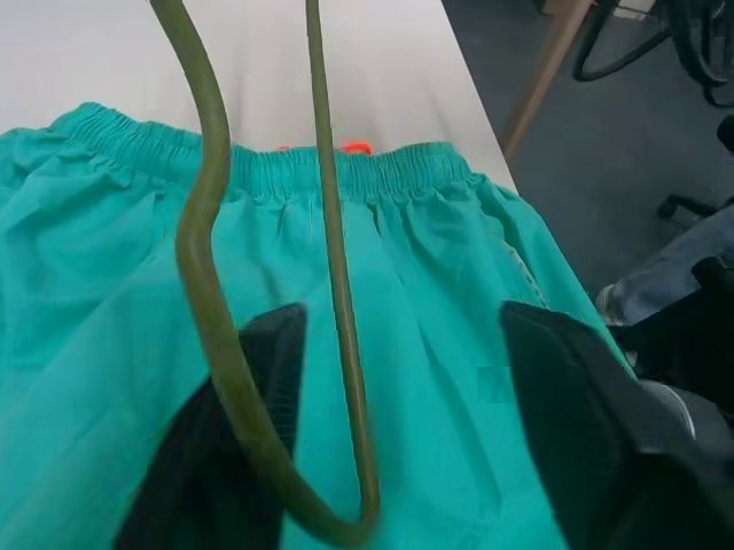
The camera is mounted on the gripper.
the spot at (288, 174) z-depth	23.2 cm.
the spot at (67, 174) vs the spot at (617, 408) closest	The spot at (617, 408).
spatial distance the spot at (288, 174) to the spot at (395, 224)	6.0 cm.
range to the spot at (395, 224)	22.8 cm.
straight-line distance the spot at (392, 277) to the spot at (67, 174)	16.0 cm.
